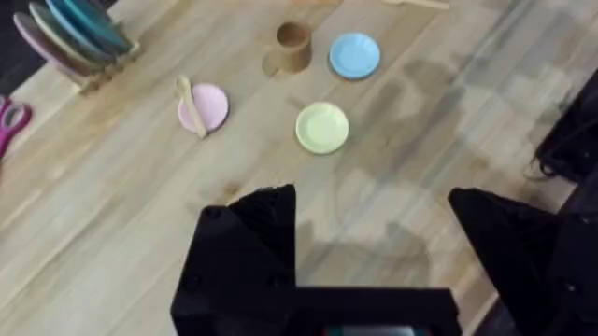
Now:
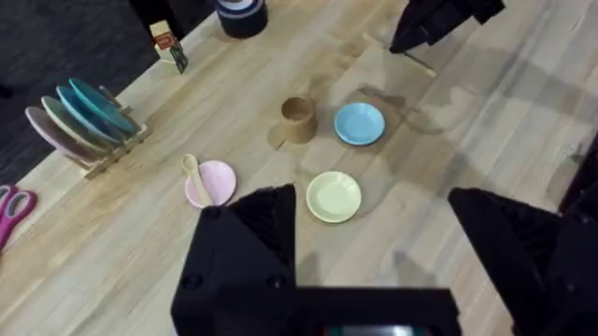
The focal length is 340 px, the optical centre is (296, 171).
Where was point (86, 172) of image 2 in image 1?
[79, 87]
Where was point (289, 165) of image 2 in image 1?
[281, 94]
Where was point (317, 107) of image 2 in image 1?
[313, 35]
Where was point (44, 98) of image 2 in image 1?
[32, 5]
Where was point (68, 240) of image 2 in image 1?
[65, 153]
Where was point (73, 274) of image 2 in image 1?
[72, 185]
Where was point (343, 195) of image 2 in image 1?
[332, 127]
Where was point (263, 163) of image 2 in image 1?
[255, 90]
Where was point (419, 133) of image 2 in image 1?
[412, 71]
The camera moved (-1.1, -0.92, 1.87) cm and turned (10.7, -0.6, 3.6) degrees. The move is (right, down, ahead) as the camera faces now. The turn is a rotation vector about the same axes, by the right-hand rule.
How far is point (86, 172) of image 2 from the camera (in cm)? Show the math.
Same point in image 1: (79, 87)
Lens distortion: small
With the camera's turn undone = (79, 87) rotated by (-10.7, 0.6, -3.6) degrees = (86, 166)
Shift in y = 166 − 172 = -6 px, too small to triangulate
Estimated depth ≈ 54.7 cm
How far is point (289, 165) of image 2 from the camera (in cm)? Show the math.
Same point in image 1: (281, 94)
Lens distortion: small
With the camera's turn undone = (281, 94) rotated by (-10.7, 0.6, -3.6) degrees = (282, 160)
Shift in x = 282 − 289 = -7 px, too small to triangulate
Estimated depth ≈ 53.7 cm
